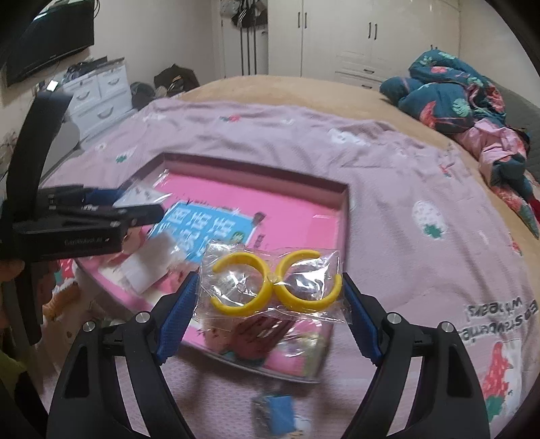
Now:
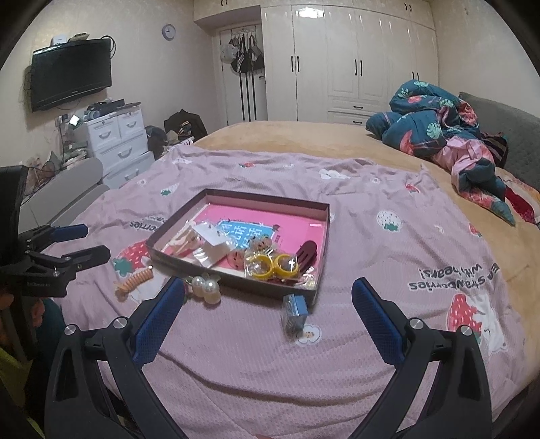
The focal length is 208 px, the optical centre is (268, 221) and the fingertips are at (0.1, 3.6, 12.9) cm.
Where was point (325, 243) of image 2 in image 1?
[343, 257]
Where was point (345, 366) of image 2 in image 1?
out of view
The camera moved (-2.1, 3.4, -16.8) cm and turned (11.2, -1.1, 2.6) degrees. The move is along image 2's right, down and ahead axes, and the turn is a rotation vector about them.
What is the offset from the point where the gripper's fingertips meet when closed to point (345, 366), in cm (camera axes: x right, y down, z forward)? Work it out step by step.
Match in image 1: out of view, so can't triangulate
Depth ≈ 18.3 cm
Right of the camera ≈ 8.8 cm
Down from the camera ≈ 16.6 cm
Offset = (right, down, depth) − fingertips = (8.8, 16.6, 18.3) − (0.1, 3.6, 12.9) = (8.7, 13.0, 5.4) cm
Is that point where the fingertips would close? no
